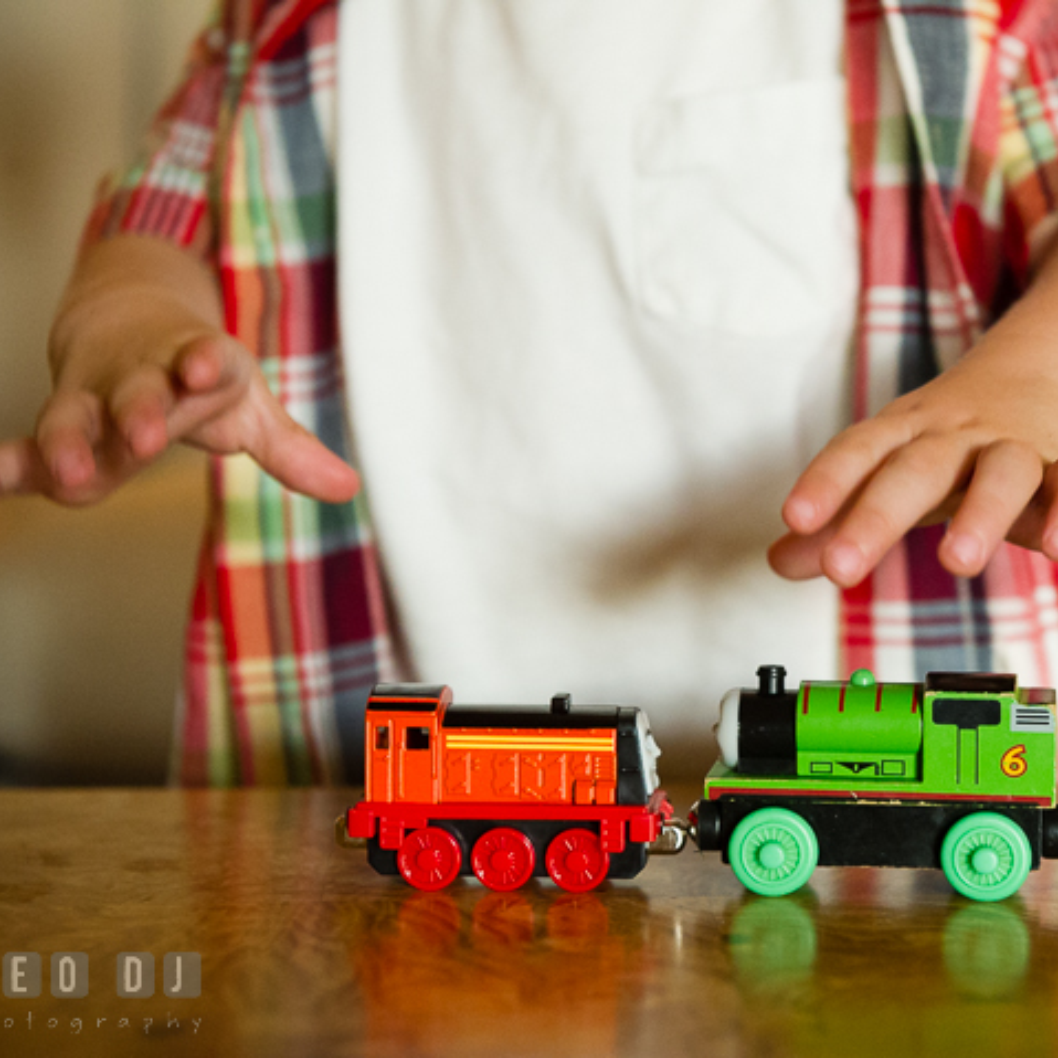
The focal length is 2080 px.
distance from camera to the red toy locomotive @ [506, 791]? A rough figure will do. 43 centimeters, roughly.
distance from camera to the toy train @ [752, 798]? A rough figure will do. 42 centimeters, roughly.
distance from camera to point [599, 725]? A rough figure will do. 43 centimeters, roughly.
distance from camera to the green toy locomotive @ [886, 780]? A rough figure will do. 42 centimeters, roughly.
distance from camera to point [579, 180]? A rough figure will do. 60 centimeters, roughly.
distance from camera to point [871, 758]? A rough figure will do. 42 centimeters, roughly.
